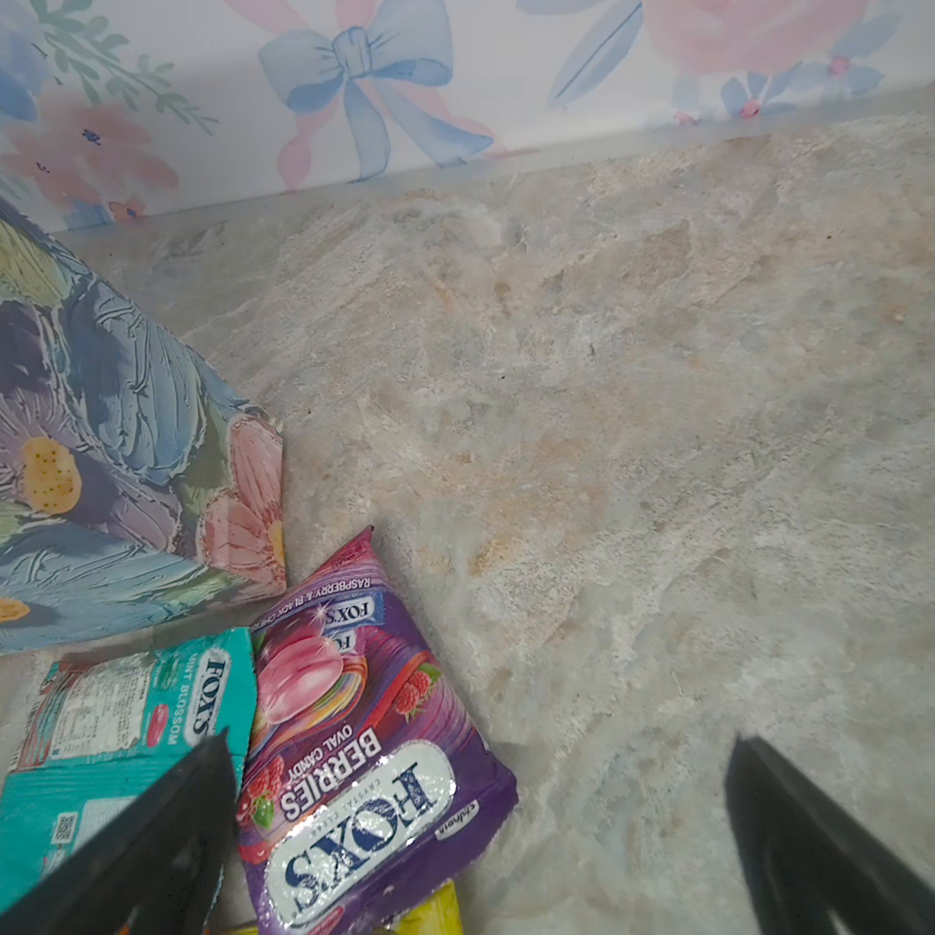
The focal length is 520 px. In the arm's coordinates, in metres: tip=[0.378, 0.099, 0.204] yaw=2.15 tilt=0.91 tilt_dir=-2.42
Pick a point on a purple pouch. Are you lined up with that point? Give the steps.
Purple pouch: pixel (379, 793)
Going straight down, the gripper lands at: (549, 741)
Gap right in the image ≈ -0.078 m
Gap up in the image ≈ -0.019 m
Image right, in the arm's axes = (cos(yaw), sin(yaw)) = (cos(2.15), sin(2.15)) = (-0.547, 0.837)
Image up, in the arm's axes = (-sin(yaw), cos(yaw)) = (-0.837, -0.547)
Move = gap right × image right + gap up × image up = -0.078 × (-0.547, 0.837) + (-0.019) × (-0.837, -0.547) = (0.059, -0.055) m
Target = tip + move = (0.378, 0.099) + (0.059, -0.055) = (0.437, 0.044) m
Distance to move = √(0.059² + (-0.055)²) = 0.081 m
Lined up (within 0.02 m)? 0.081 ≥ 0.02, so no
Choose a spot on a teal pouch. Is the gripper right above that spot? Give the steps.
Teal pouch: pixel (120, 715)
Going straight down, the gripper lands at: (549, 741)
Gap right in the image ≈ -0.217 m
Gap up in the image ≈ 0.014 m
Image right, in the arm's axes = (cos(yaw), sin(yaw)) = (cos(2.15), sin(2.15)) = (-0.547, 0.837)
Image up, in the arm's axes = (-sin(yaw), cos(yaw)) = (-0.837, -0.547)
Move = gap right × image right + gap up × image up = -0.217 × (-0.547, 0.837) + 0.014 × (-0.837, -0.547) = (0.107, -0.189) m
Target = tip + move = (0.378, 0.099) + (0.107, -0.189) = (0.485, -0.090) m
Distance to move = √(0.107² + (-0.189)²) = 0.217 m
Lined up (within 0.02 m)? 0.217 ≥ 0.02, so no
